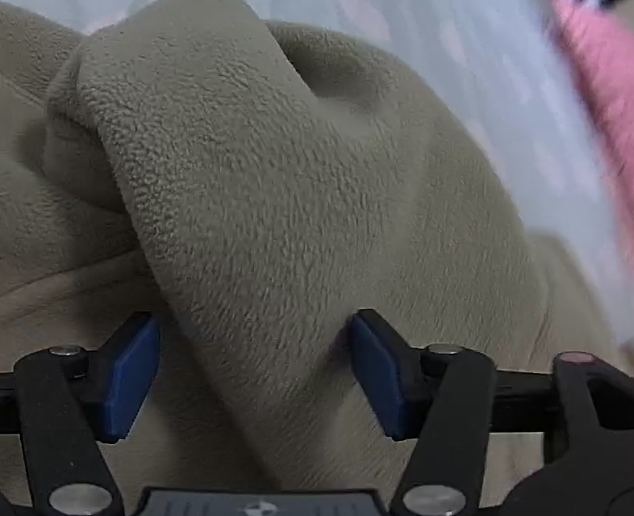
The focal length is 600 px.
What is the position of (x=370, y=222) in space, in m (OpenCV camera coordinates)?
(0.013, -0.009, 0.150)

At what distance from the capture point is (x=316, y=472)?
5.69 inches

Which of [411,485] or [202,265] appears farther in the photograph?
[202,265]

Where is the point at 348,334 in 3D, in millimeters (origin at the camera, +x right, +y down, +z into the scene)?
(8, 18, 144)

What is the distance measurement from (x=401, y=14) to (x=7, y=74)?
0.449 meters

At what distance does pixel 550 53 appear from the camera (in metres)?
0.997

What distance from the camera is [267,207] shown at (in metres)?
0.136

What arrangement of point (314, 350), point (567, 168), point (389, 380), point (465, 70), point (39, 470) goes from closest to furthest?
point (39, 470)
point (389, 380)
point (314, 350)
point (465, 70)
point (567, 168)

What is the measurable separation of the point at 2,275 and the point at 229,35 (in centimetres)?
8.6

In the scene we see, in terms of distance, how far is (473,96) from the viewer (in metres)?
0.575

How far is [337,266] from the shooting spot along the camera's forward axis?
144 millimetres

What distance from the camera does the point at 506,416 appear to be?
9.9cm

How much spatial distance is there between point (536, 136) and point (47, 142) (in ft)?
2.117

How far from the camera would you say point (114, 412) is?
3.72 inches

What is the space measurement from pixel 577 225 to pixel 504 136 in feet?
0.526

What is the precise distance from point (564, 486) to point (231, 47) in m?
0.121

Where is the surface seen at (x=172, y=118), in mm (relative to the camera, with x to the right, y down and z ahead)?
(-33, -31, 131)

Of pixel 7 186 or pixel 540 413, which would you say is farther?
pixel 7 186

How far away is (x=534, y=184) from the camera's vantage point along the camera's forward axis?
1.984 feet

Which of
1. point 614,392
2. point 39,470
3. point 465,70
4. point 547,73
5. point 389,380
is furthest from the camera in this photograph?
point 547,73

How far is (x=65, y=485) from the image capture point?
6.4 centimetres

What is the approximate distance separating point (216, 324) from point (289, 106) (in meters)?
0.054

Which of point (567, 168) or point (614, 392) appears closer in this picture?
point (614, 392)
